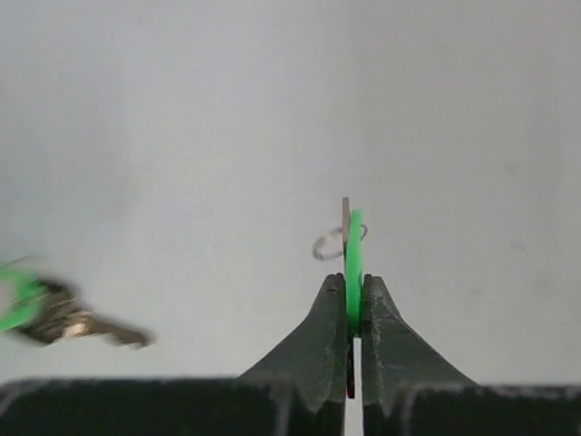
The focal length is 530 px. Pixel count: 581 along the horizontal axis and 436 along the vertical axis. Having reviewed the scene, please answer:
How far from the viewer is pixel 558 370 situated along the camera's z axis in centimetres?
33.8

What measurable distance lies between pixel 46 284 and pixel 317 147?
136mm

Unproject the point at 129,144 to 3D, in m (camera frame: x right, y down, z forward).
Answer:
(-0.067, -0.031, 0.234)

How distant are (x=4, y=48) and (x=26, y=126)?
0.100ft

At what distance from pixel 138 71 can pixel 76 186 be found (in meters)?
0.057

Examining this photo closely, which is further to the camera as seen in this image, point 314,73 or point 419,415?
point 314,73

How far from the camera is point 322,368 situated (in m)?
0.082

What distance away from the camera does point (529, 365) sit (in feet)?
1.070

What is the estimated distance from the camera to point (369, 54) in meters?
0.291

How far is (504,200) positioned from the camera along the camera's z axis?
1.077 ft

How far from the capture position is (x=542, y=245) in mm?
342

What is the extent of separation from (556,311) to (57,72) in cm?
32.5

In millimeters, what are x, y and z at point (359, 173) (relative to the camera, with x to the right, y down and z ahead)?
(38, -24, 282)

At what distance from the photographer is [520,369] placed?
1.061 feet

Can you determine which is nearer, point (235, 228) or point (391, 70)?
point (235, 228)

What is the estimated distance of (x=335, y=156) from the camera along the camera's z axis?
0.277 meters

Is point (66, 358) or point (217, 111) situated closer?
point (66, 358)

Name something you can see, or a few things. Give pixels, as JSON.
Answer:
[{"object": "green-headed key", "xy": [353, 249]}]
